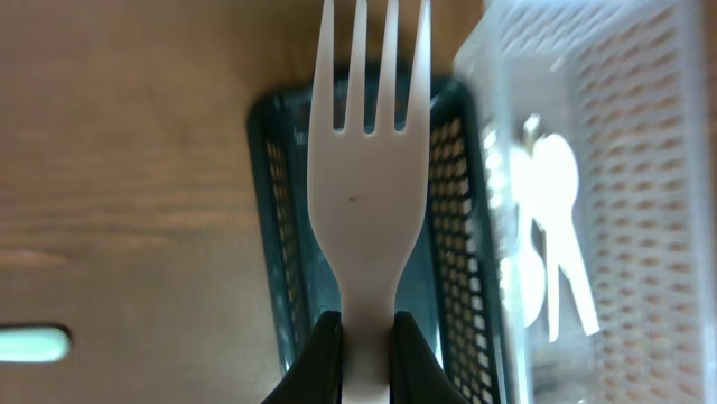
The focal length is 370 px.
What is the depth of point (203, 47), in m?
0.268
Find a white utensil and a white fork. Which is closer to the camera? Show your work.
White utensil: pixel (34, 343), depth ≈ 25.4 cm
White fork: pixel (366, 166), depth ≈ 9.5 cm
Compare the depths: 9.5 < 25.4
Answer: white fork
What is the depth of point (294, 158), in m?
0.273
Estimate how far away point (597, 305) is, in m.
0.313
